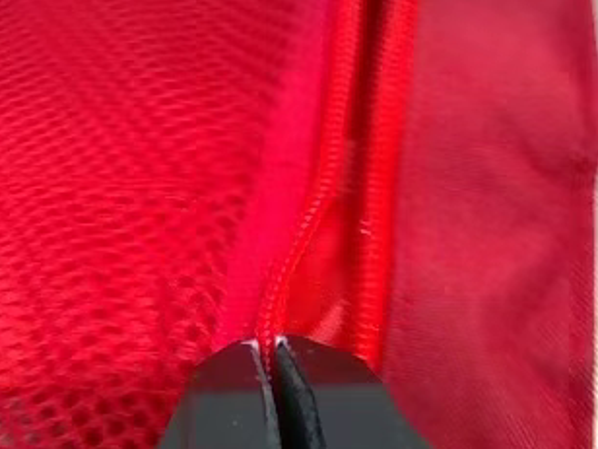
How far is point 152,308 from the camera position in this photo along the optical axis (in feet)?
0.39

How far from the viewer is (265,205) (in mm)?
129

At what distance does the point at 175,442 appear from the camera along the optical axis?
0.226 feet

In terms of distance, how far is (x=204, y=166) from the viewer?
139 mm

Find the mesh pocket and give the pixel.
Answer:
(24, 173)

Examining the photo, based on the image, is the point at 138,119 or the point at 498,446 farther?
the point at 138,119

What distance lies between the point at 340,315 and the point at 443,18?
6.8 cm

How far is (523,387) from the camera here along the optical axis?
11.3 cm

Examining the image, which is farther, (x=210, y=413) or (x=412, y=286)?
(x=412, y=286)

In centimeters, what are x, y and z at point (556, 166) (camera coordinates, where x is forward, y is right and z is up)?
(13.6, 4.3, 1.0)

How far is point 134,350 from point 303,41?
0.232 ft

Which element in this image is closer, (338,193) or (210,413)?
(210,413)

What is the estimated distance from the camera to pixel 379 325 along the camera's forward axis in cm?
11.4

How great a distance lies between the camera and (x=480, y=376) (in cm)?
11.3

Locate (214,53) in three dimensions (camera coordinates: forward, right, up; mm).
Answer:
(159, -18, 35)

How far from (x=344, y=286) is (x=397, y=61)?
0.05m

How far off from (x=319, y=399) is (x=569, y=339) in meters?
0.06

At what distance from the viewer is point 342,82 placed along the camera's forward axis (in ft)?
0.47
